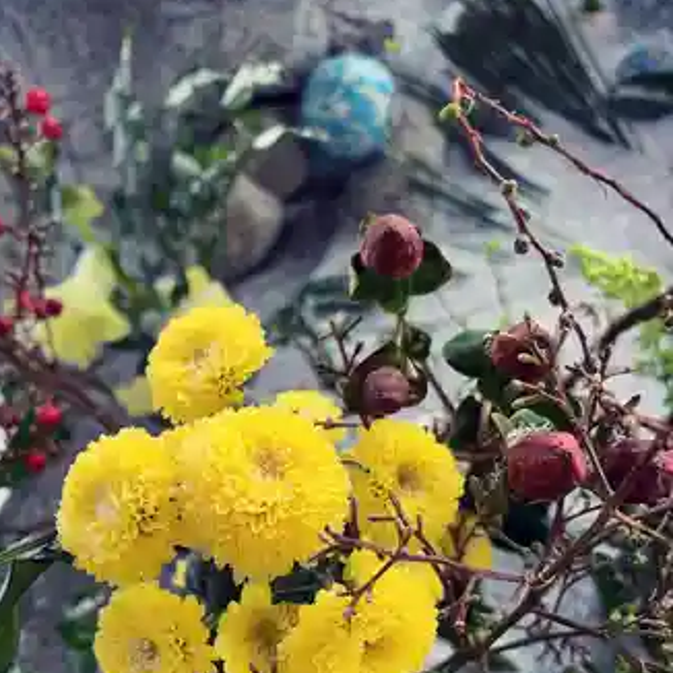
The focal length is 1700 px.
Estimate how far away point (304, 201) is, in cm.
91.2
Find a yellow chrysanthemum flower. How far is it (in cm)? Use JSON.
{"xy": [261, 490], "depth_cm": 41.4}
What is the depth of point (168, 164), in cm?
78.3
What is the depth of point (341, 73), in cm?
84.3
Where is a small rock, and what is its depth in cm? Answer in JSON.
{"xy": [248, 228], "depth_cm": 88.0}
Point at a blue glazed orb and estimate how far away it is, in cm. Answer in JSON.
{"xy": [349, 106], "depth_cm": 83.8}
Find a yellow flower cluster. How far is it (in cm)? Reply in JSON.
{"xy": [261, 539], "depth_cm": 41.7}
